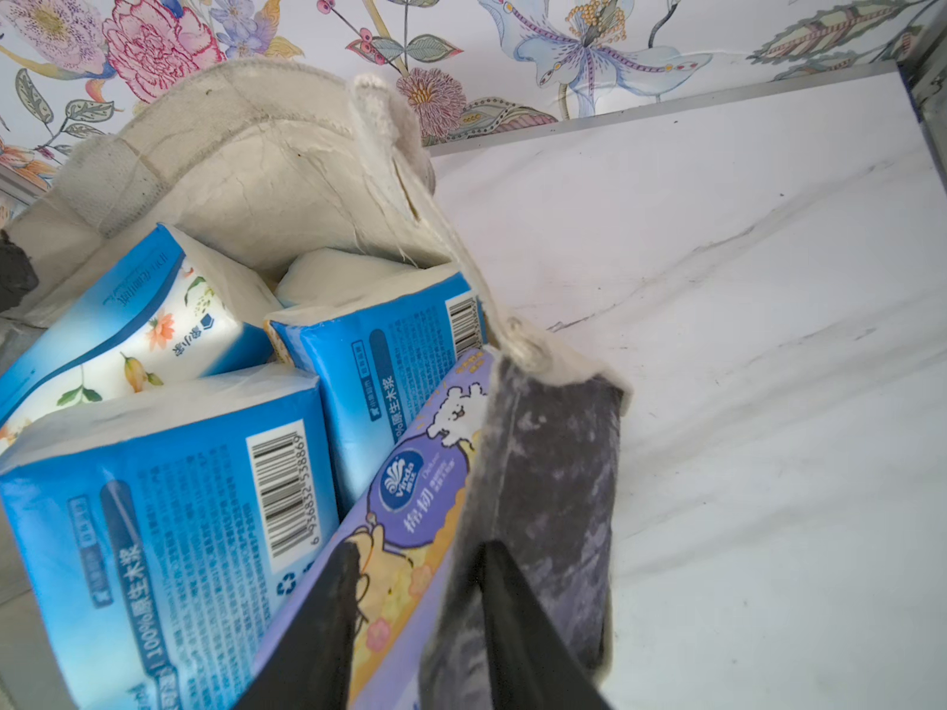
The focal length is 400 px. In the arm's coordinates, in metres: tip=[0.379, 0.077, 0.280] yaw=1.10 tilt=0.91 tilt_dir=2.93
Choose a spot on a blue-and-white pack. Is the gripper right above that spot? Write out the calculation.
Blue-and-white pack: pixel (167, 494)
Spot straight below the gripper: (438, 560)
Error right in the picture ≈ -0.081 m
Error up in the picture ≈ 0.016 m
Picture right, in the arm's axes = (cos(yaw), sin(yaw)) = (cos(1.10), sin(1.10)) = (0.454, 0.891)
Picture up, in the arm's axes = (-sin(yaw), cos(yaw)) = (-0.891, 0.454)
Move = error right × picture right + error up × picture up = -0.081 × (0.454, 0.891) + 0.016 × (-0.891, 0.454) = (-0.051, -0.065) m
Target = tip + move = (0.379, 0.077) + (-0.051, -0.065) = (0.328, 0.012) m
Distance to move = √((-0.051)² + (-0.065)²) = 0.083 m
Lined up (within 0.02 m)? 0.083 ≥ 0.02, so no
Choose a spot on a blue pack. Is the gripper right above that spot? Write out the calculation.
Blue pack: pixel (167, 321)
Spot straight below the gripper: (438, 560)
Error right in the picture ≈ -0.127 m
Error up in the picture ≈ 0.087 m
Picture right, in the arm's axes = (cos(yaw), sin(yaw)) = (cos(1.10), sin(1.10)) = (0.454, 0.891)
Picture up, in the arm's axes = (-sin(yaw), cos(yaw)) = (-0.891, 0.454)
Move = error right × picture right + error up × picture up = -0.127 × (0.454, 0.891) + 0.087 × (-0.891, 0.454) = (-0.135, -0.074) m
Target = tip + move = (0.379, 0.077) + (-0.135, -0.074) = (0.244, 0.003) m
Distance to move = √((-0.135)² + (-0.074)²) = 0.154 m
Lined up (within 0.02 m)? 0.154 ≥ 0.02, so no
